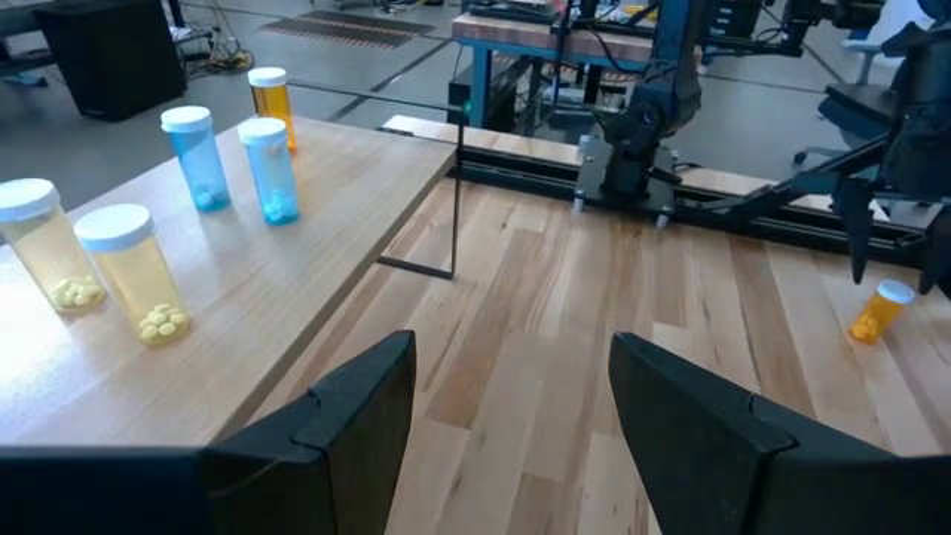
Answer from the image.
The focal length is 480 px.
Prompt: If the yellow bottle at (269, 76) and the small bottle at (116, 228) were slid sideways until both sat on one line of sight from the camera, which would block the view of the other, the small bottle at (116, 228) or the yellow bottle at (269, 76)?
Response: the small bottle

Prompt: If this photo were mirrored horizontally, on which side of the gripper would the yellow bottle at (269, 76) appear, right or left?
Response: right

